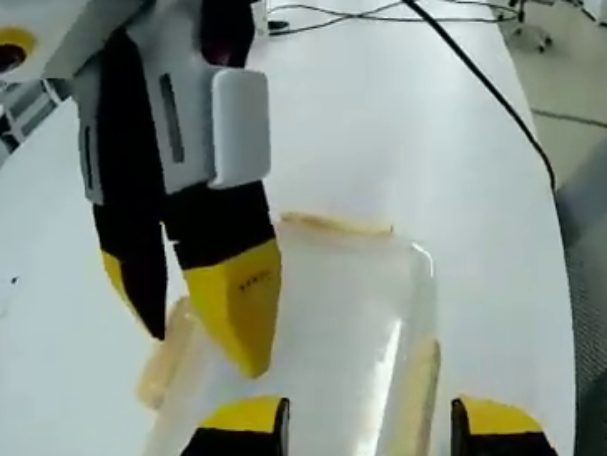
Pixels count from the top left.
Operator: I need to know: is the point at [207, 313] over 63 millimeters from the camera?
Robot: yep
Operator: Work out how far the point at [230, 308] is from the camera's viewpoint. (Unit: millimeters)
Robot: roughly 98 millimeters
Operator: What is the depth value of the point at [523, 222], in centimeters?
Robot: roughly 24.1 centimeters
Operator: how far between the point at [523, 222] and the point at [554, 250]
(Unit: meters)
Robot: roughly 0.036 meters
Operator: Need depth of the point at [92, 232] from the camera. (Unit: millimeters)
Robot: roughly 358 millimeters
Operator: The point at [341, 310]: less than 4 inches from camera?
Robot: nope
